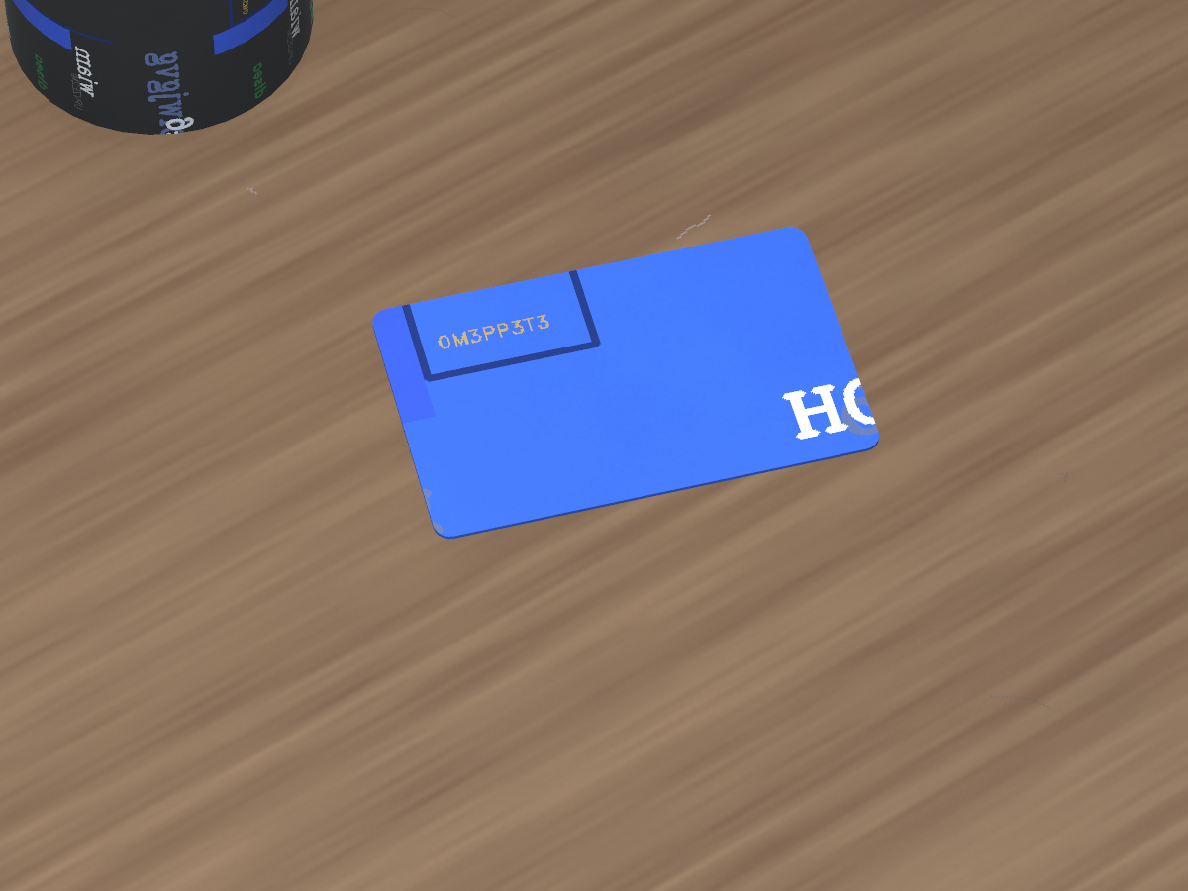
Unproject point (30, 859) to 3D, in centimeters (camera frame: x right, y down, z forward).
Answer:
(-9.9, 7.3, 88.2)

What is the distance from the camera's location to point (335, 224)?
0.965 meters

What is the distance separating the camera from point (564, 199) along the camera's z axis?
0.970 metres

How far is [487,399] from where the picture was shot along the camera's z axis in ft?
3.087

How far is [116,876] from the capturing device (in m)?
0.881

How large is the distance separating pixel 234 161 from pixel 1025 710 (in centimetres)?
19.3

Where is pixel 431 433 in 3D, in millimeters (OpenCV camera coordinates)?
(-30, -2, 936)

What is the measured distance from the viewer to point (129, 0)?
0.937 meters

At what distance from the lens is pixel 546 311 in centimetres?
95.3

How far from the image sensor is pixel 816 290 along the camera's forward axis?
957 mm

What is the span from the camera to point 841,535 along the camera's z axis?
925 millimetres

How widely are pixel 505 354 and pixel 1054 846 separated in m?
0.145

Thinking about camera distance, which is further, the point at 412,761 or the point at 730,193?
the point at 730,193

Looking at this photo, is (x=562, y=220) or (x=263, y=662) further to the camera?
(x=562, y=220)

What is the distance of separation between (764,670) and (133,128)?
16.9 centimetres

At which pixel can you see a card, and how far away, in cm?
[623,382], 94.4 cm

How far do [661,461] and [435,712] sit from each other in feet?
0.226

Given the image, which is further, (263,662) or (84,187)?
(84,187)
